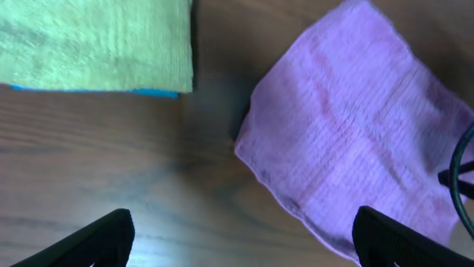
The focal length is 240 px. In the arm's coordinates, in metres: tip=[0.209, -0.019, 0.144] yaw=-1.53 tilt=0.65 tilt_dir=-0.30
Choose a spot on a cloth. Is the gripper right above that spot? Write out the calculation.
Cloth: pixel (356, 122)
Where the gripper would land: (199, 189)
Gap right in the picture: about 0.187 m
Gap up in the picture: about 0.079 m
Picture right, in the arm's axes = (cos(yaw), sin(yaw)) = (cos(-1.53), sin(-1.53)) = (0.041, -0.999)
Picture up, in the arm's axes = (-sin(yaw), cos(yaw)) = (0.999, 0.041)
Move = gap right * picture right + gap up * picture up = 0.187 * (0.041, -0.999) + 0.079 * (0.999, 0.041) = (0.087, -0.184) m
New position = tip + move = (0.209, -0.019) + (0.087, -0.184) = (0.296, -0.203) m
Length of the move = sqrt(0.087^2 + (-0.184)^2) = 0.204 m
Lined up (within 0.02 m)? 0.204 >= 0.02, so no
